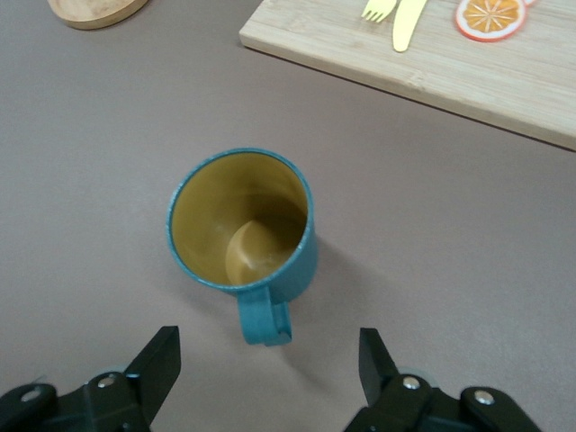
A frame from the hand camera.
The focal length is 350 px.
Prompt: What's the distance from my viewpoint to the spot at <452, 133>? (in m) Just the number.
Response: 0.299

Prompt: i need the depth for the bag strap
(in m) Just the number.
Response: not in the image

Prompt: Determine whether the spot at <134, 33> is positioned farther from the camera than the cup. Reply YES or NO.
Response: YES

